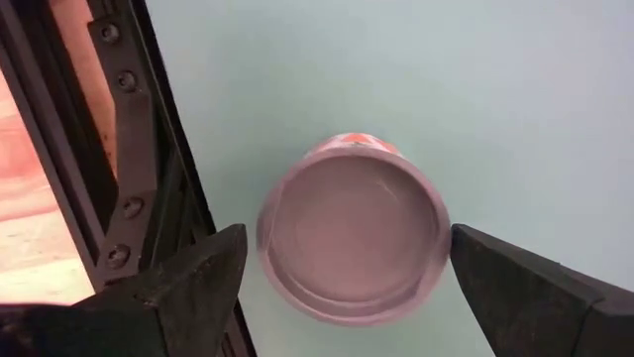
Tell me the distance from the viewpoint to the can @ (353, 235). Use mm. Tell me briefly.
Answer:
109 mm.
